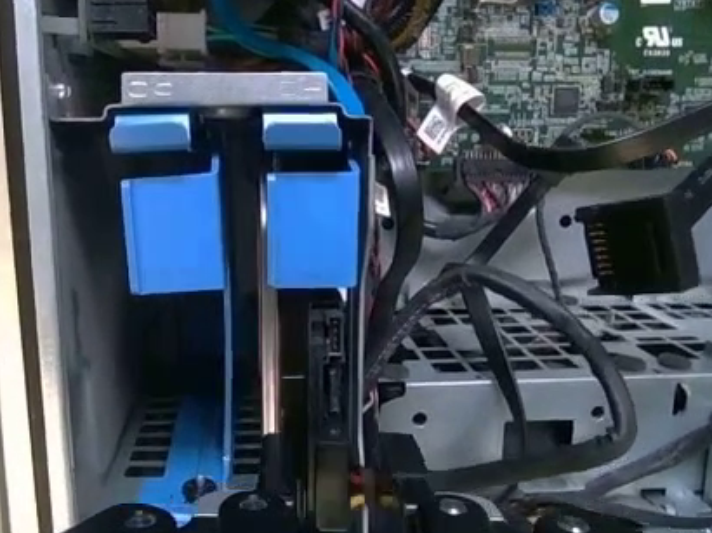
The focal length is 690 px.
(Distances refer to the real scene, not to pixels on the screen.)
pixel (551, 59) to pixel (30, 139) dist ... 226 mm
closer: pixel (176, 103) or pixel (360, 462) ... Pixel (176, 103)
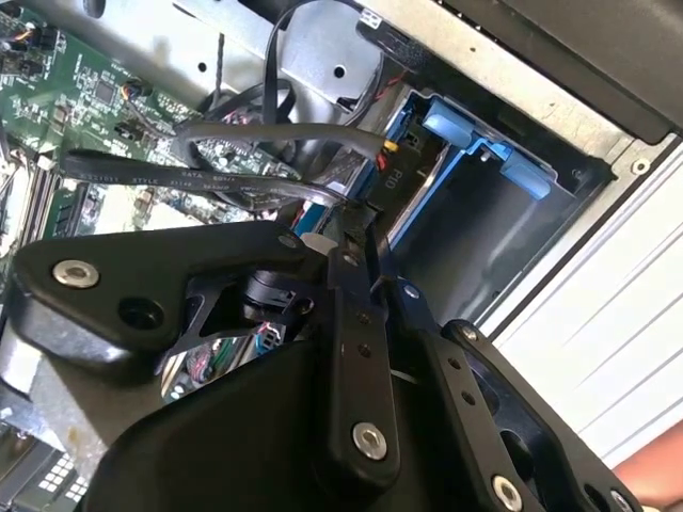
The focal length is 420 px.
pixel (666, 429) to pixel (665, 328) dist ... 113 mm
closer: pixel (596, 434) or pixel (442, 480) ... Pixel (442, 480)
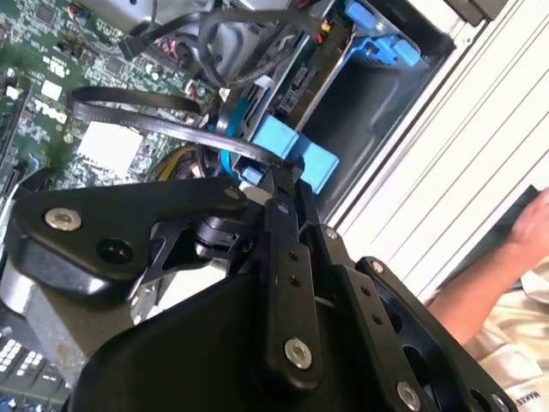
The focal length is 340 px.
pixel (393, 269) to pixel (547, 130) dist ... 245 mm
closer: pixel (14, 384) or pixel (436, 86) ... Pixel (436, 86)
